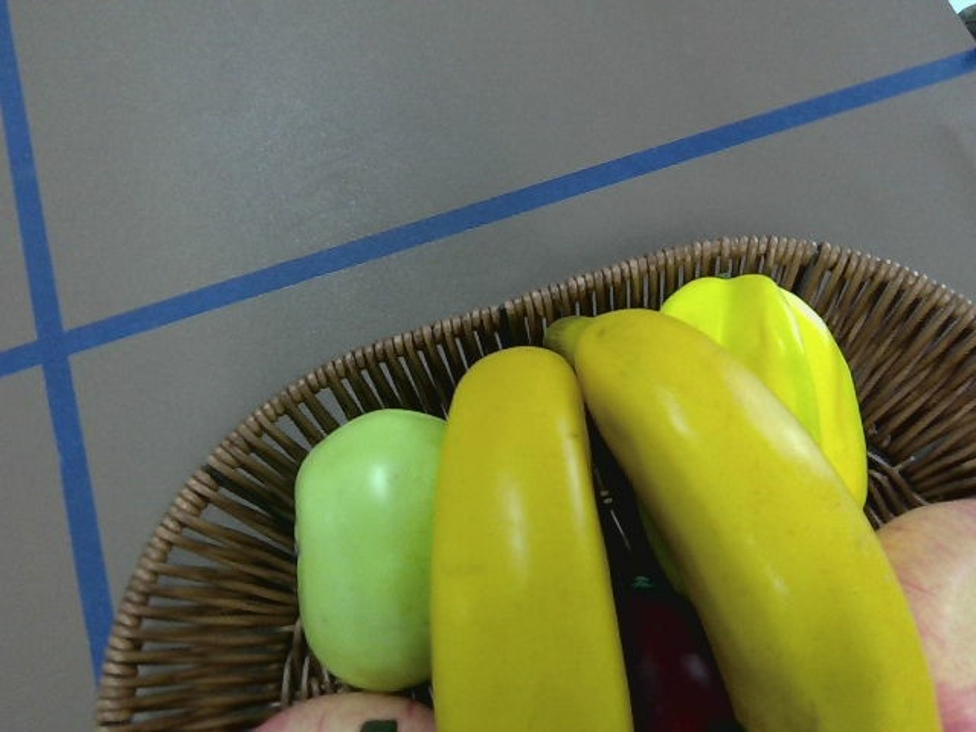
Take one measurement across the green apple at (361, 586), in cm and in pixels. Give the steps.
Real size ~ 7.2 cm
Edge pixels: (356, 687), (372, 413)
Apparent size = sqrt((372 - 356)**2 + (687 - 413)**2) = 274 px
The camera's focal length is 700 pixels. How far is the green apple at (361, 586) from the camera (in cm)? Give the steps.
Depth = focal length * real size / apparent size = 700 * 7.2 / 274 = 18.4 cm
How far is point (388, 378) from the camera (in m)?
0.233
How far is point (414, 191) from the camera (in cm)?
28.3
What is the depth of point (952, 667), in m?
0.163
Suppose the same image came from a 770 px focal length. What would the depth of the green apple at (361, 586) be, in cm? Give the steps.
Depth = focal length * real size / apparent size = 770 * 7.2 / 274 = 20.2 cm
